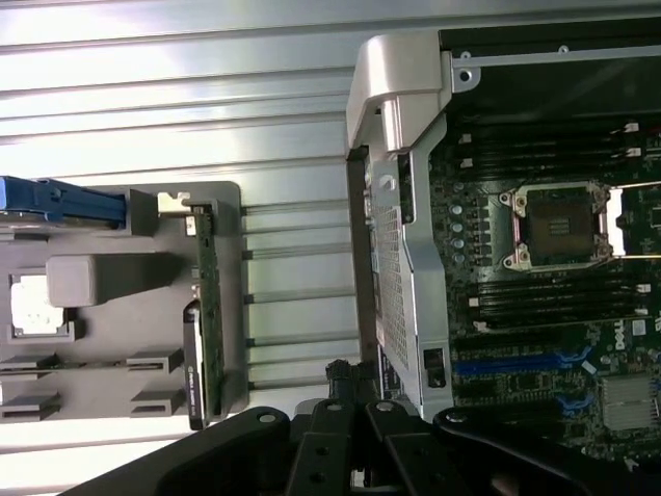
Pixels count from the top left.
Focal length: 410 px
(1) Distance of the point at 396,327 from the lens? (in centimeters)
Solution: 25.7cm
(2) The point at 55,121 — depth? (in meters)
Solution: 0.368m
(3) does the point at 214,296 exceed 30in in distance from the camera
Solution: Nope
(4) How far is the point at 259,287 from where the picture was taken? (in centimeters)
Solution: 37.1cm
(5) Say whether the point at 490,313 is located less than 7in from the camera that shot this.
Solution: Nope
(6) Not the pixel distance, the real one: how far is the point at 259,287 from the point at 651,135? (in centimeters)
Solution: 37.0cm
